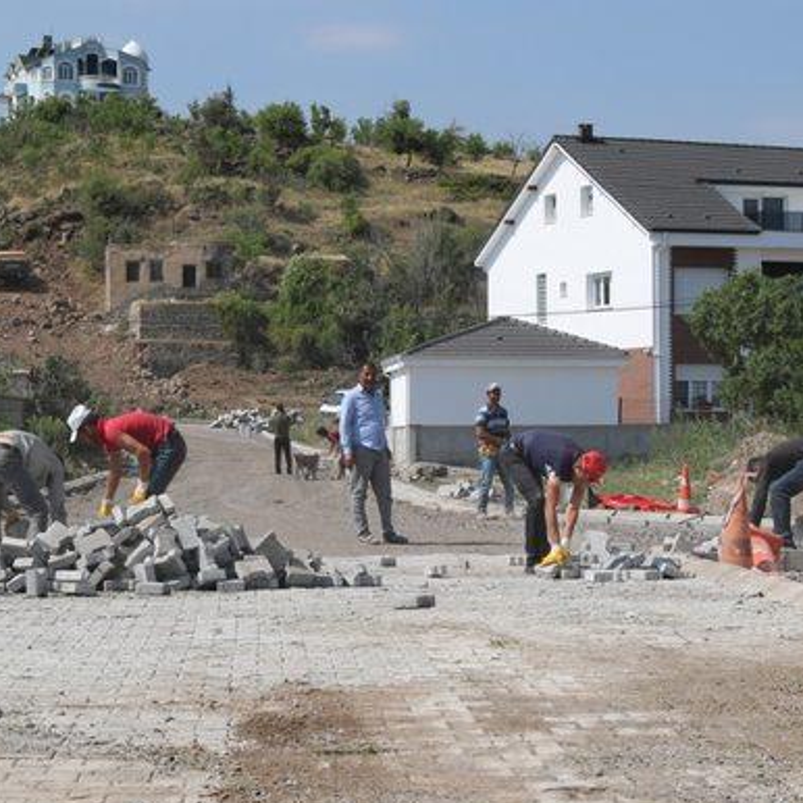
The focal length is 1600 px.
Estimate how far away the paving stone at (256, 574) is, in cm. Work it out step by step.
Endpoints: (235, 572), (274, 572)
Real size ≈ 33.7 cm
Apparent size = 274 − 235 = 39 px
Distance from the camera = focal length × real size ÷ apparent size = 1600 × 33.7 ÷ 39 = 1382.6 cm
